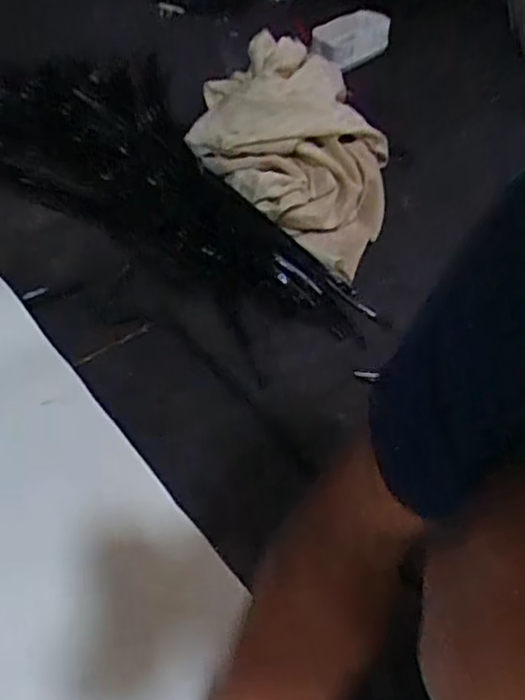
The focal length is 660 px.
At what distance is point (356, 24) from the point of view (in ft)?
3.310

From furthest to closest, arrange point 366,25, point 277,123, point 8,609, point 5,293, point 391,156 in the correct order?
point 366,25 → point 391,156 → point 277,123 → point 5,293 → point 8,609

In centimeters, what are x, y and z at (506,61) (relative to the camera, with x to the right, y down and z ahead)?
(37.7, -44.5, 102.6)

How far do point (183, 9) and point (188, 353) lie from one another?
693 millimetres

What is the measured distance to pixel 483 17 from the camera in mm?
1105

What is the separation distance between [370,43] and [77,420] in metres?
0.737

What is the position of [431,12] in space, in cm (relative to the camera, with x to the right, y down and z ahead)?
(27.1, -54.0, 106.9)

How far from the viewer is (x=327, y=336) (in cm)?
69.2

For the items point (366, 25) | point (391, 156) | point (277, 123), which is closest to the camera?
point (277, 123)

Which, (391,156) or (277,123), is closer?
(277,123)

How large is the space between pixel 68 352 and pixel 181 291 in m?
0.129

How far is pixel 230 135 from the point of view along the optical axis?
0.779 m

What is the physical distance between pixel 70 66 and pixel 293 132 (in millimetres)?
316

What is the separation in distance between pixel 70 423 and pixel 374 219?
1.429 ft

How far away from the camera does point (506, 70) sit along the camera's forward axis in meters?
1.013

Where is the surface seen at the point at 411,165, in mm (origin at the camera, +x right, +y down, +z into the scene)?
(196, -242, 870)

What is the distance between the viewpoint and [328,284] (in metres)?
0.735

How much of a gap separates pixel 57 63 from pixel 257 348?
18.35 inches

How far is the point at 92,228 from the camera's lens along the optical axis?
751mm

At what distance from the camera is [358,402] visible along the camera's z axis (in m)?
0.655

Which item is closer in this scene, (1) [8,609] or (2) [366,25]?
(1) [8,609]

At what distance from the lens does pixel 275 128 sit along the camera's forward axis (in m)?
0.769

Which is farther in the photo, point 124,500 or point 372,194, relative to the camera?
point 372,194
